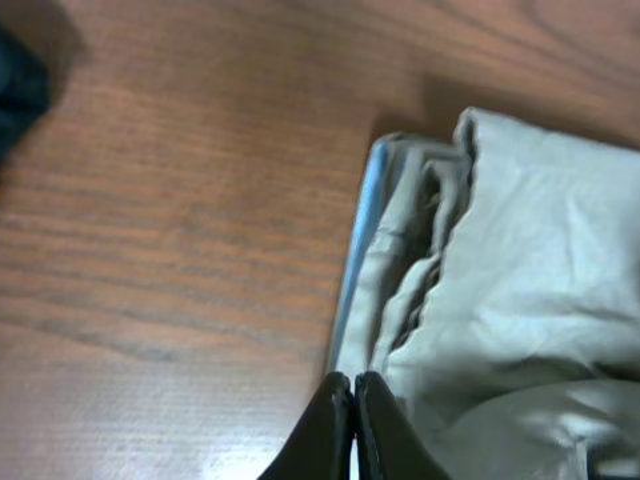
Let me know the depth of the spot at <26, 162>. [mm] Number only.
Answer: 226
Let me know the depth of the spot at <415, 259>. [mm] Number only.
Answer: 236
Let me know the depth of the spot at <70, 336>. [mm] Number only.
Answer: 228
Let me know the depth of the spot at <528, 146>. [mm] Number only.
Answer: 233
